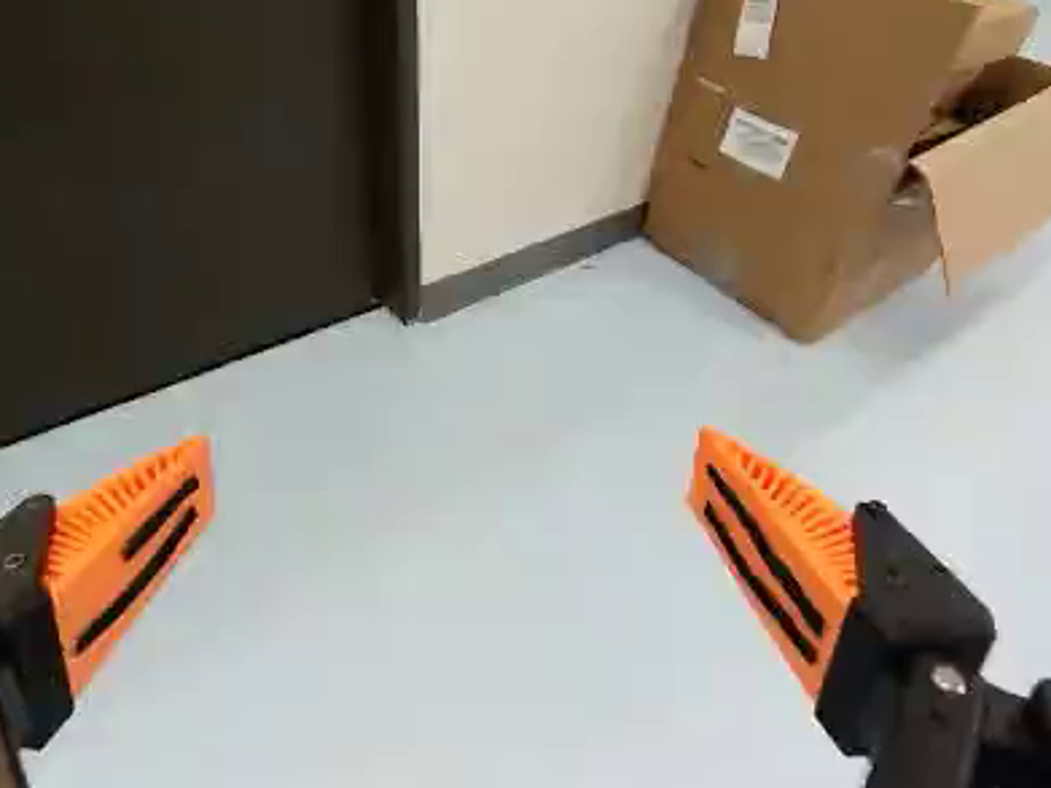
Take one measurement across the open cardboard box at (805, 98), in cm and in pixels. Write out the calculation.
Physical span ≈ 72.5 cm
Edges: (695, 16), (1009, 251)
Span in pixels = √((1009 − 695)² + (251 − 16)²) = 392 px
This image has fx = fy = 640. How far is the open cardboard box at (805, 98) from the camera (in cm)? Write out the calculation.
Depth = focal length × physical span / span in pixels = 640 × 72.5 / 392 = 118.4 cm
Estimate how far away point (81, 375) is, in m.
1.173
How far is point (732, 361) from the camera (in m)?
1.331
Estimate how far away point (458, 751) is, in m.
0.812
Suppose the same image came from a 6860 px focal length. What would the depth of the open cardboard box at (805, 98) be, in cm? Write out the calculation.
Depth = focal length × physical span / span in pixels = 6860 × 72.5 / 392 = 1268.8 cm
